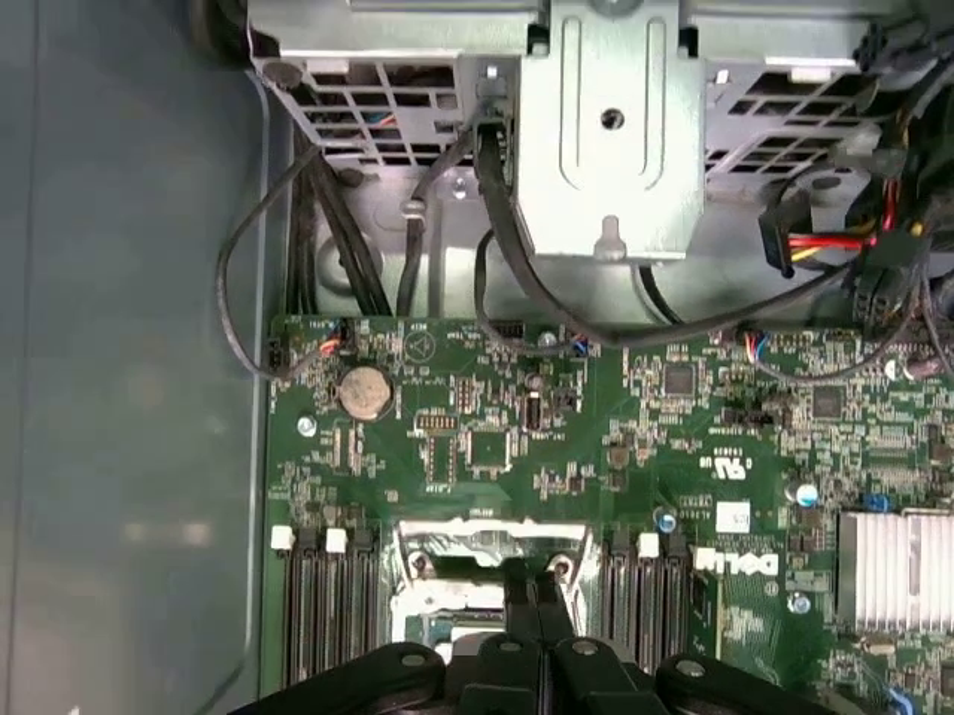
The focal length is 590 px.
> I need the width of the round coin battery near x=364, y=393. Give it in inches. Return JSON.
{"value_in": 0.8}
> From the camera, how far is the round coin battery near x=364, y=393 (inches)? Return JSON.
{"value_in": 9.1}
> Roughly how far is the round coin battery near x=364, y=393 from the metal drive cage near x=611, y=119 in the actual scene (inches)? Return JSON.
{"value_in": 5.2}
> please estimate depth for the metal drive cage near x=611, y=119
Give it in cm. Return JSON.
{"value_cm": 15.8}
